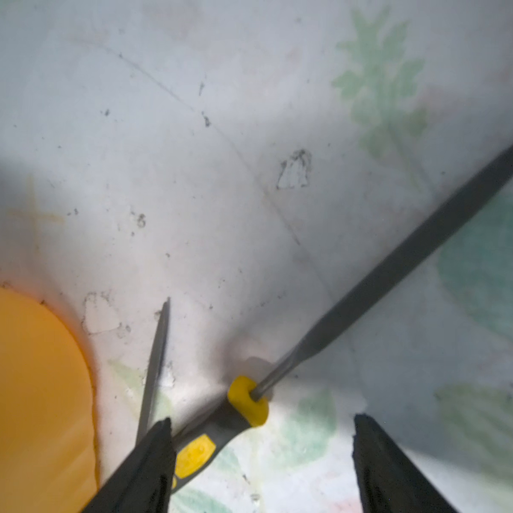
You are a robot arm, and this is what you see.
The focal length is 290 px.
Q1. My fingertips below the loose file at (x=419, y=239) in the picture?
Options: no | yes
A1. yes

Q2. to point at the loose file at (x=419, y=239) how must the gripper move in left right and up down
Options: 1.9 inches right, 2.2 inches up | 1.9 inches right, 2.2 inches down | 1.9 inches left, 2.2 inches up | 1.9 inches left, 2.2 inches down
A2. 1.9 inches right, 2.2 inches up

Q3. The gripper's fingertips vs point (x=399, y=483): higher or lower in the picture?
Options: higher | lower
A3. higher

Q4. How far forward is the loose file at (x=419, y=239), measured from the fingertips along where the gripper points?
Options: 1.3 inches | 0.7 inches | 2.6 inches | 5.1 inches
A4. 0.7 inches

